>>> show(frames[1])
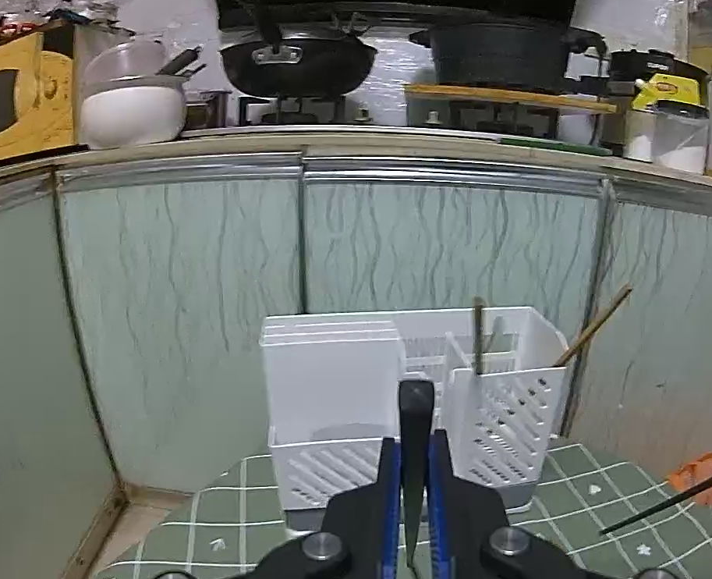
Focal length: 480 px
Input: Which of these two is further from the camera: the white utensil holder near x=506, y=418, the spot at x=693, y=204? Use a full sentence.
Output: Checking the white utensil holder near x=506, y=418 against the spot at x=693, y=204, the farther from the camera turns out to be the spot at x=693, y=204.
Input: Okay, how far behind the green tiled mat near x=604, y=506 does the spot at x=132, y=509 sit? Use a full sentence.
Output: Subtracting the depth of the green tiled mat near x=604, y=506 from that of the spot at x=132, y=509 gives 0.523 m.
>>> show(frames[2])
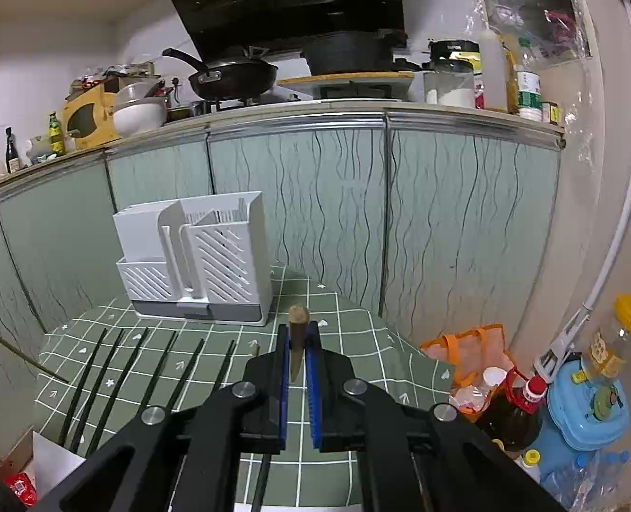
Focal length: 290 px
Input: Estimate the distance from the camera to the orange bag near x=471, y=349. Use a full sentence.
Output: The camera is separated from the orange bag near x=471, y=349 by 0.610 m.
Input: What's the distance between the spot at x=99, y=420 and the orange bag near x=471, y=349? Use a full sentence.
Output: The real-world distance between the spot at x=99, y=420 and the orange bag near x=471, y=349 is approximately 0.745 m.
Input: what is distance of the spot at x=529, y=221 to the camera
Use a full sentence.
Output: From the viewpoint of this photo, the spot at x=529, y=221 is 0.561 m away.
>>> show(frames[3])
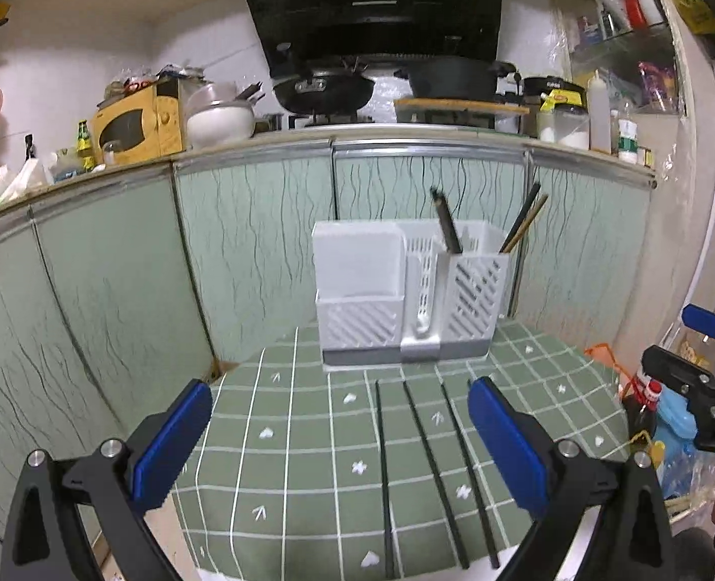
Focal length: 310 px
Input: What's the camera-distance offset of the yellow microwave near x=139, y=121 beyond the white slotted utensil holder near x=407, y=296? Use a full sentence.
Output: The difference in camera distance, the yellow microwave near x=139, y=121 minus the white slotted utensil holder near x=407, y=296, is 0.403 m.
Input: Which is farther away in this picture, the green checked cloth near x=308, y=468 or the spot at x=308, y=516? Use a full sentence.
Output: Of the green checked cloth near x=308, y=468 and the spot at x=308, y=516, the one farther from the camera is the green checked cloth near x=308, y=468.
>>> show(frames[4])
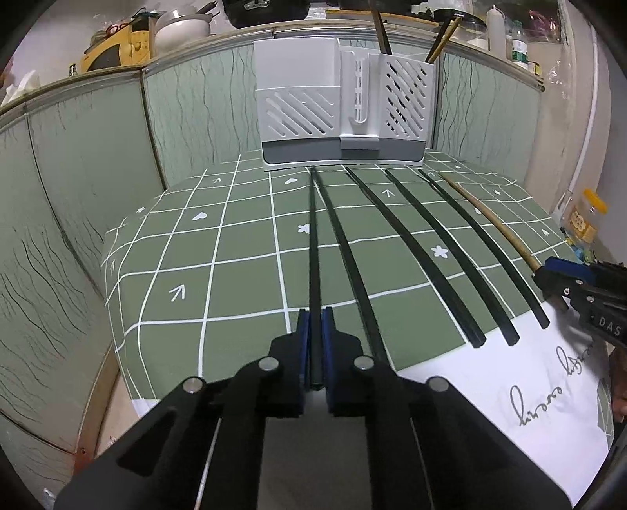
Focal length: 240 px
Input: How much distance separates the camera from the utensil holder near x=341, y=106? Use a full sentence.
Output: The utensil holder near x=341, y=106 is at a depth of 0.261 m.
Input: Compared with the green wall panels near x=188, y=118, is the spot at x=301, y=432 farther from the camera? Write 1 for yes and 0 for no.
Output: 0
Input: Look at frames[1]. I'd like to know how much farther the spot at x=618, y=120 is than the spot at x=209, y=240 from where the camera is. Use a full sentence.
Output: Subtracting the depth of the spot at x=209, y=240 from that of the spot at x=618, y=120 gives 0.154 m.
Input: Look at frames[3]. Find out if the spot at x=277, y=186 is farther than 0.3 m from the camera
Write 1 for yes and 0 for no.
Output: 1
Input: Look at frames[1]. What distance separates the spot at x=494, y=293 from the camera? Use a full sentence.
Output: The camera is separated from the spot at x=494, y=293 by 0.710 m.
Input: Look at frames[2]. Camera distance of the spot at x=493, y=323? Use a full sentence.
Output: The spot at x=493, y=323 is at a depth of 0.695 m.
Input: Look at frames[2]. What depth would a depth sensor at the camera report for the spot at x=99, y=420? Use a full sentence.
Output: The camera is separated from the spot at x=99, y=420 by 0.240 m.
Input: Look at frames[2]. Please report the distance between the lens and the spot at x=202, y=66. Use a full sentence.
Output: The depth of the spot at x=202, y=66 is 0.703 m.
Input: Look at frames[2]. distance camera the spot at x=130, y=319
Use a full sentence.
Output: As far as I can tell, the spot at x=130, y=319 is 0.433 m from the camera.
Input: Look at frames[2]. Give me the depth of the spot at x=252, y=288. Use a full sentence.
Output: The estimated depth of the spot at x=252, y=288 from the camera is 0.391 m.
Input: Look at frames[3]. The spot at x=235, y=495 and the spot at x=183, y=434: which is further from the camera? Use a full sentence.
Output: Out of the spot at x=235, y=495 and the spot at x=183, y=434, the one further from the camera is the spot at x=235, y=495.
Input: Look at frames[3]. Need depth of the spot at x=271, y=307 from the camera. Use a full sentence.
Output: The distance from the camera to the spot at x=271, y=307 is 0.855 m.
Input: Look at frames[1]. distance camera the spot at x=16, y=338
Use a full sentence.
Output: The z-distance from the camera to the spot at x=16, y=338 is 0.634 m.
